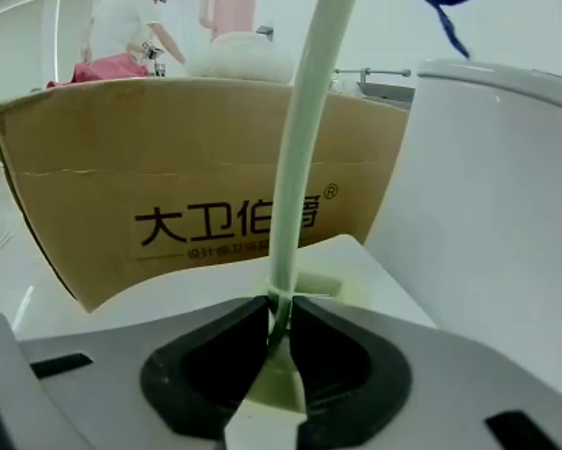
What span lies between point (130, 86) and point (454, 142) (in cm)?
40.9

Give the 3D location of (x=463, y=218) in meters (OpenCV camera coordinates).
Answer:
(0.217, -0.001, 0.197)

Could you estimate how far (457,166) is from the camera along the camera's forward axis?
0.193 m

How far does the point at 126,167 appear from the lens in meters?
0.242

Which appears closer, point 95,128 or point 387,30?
point 95,128

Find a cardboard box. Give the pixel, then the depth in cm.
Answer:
(179, 171), 27.7 cm

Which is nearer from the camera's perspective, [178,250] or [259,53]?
[259,53]

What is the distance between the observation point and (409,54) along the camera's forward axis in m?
0.375

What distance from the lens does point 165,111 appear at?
22.3 centimetres

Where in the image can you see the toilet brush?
(314, 115)

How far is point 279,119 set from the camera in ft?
0.940

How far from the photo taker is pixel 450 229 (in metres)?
0.215

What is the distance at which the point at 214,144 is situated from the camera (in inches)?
10.77

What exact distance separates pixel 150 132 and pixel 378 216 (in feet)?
1.232

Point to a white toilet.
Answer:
(545, 209)

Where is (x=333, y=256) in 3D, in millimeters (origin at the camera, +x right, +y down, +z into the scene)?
(78, 48, 299)

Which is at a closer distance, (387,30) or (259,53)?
(259,53)

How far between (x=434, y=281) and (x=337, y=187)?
0.809 feet

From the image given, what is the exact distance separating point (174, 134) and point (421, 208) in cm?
35.9

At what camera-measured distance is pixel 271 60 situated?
0.250 metres
